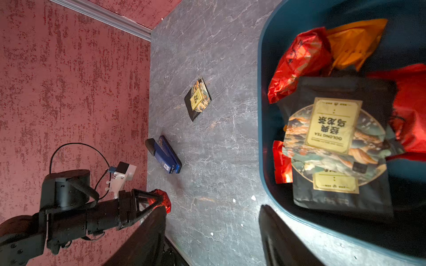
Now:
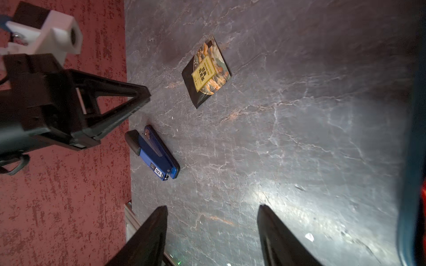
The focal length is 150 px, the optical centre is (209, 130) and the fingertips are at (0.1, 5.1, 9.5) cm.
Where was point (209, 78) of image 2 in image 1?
[199, 102]
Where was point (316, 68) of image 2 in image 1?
[250, 95]
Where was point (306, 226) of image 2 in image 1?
[251, 191]
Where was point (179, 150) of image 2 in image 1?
[181, 152]
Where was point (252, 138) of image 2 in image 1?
[223, 138]
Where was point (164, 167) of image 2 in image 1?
[171, 164]
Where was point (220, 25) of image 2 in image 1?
[205, 70]
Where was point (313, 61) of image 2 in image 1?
[248, 91]
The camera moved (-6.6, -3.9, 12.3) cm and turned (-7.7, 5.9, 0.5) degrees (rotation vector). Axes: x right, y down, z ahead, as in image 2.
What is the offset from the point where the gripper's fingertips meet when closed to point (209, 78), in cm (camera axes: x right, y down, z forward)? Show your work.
In image 1: (199, 102)
Lens distortion: small
Corrected for the turn = (199, 102) rotated by (7.7, -5.9, -0.5) degrees = (182, 80)
Parallax in x = 182 - 209 = -27 px
Pixels from centre = 182 - 209 = -27 px
Depth = (focal length × move right - pixels from centre × move ahead) / parallax = (150 × (-6.6) - (-27) × 12.3) / (-27) = (-990 - (-332.1)) / (-27) = -657.9 / (-27) = 24.4 cm
Right of the camera ≈ -0.1 cm
Down from the camera ≈ -7.8 cm
From the fingertips = (right, down, depth) - fingertips = (-0.1, -7.8, 24.4) - (0.1, 5.1, 9.5) = (-0.2, -12.9, 14.9) cm
Is that point where the fingertips would close? no
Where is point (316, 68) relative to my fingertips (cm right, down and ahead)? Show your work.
In image 1: (250, 95)
Lens distortion: small
Corrected for the turn = (250, 95) rotated by (7.7, -5.9, -0.5) degrees = (235, 74)
Parallax in x = 235 - 316 = -81 px
Pixels from centre = 235 - 209 = 26 px
Depth = (focal length × move right - pixels from centre × move ahead) / parallax = (150 × (-6.6) - 26 × 12.3) / (-81) = (-990 - 319.8) / (-81) = -1309.8 / (-81) = 16.2 cm
Right of the camera ≈ 11.5 cm
Down from the camera ≈ -6.2 cm
From the fingertips = (right, down, depth) - fingertips = (11.5, -6.2, 16.2) - (0.1, 5.1, 9.5) = (11.4, -11.3, 6.7) cm
Is that point where the fingertips would close? no
